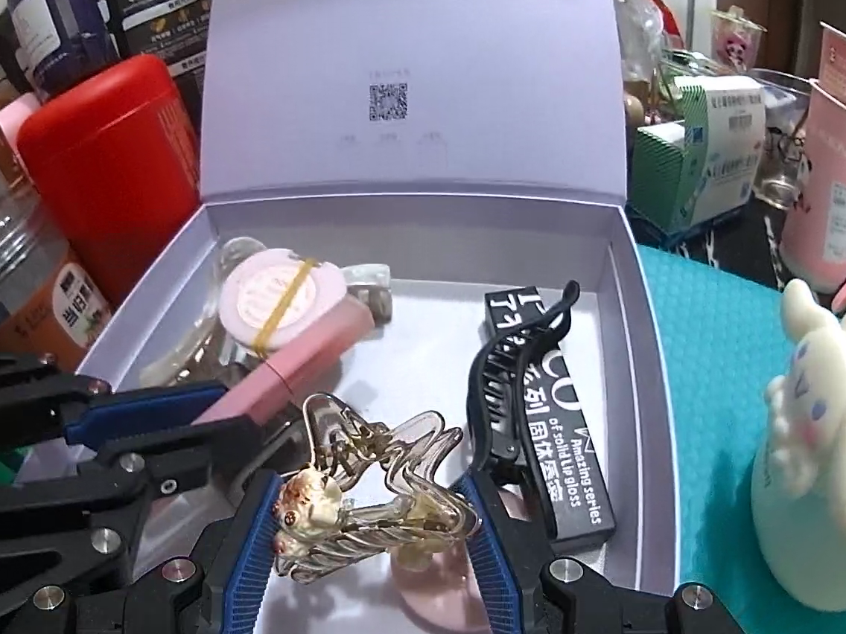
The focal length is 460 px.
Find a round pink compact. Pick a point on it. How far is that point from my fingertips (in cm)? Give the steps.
Where the fingertips would meet: at (377, 485), depth ~ 12.9 cm
Round pink compact: at (276, 293), depth ~ 18.3 cm
Forward = object depth - fingertip depth = 18.3 - 12.9 = 5.4 cm
Right of the fingertips ~ -4.1 cm
Down from the fingertips ~ -6.3 cm
Straight-line distance = sqrt(forward**2 + right**2 + down**2) = sqrt(5.4**2 + (-4.1)**2 + (-6.3)**2) = 9.3 cm
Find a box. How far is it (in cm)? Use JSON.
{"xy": [412, 85], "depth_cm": 18.6}
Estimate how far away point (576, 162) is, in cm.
17.5
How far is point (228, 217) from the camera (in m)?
0.238
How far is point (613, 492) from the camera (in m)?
0.146
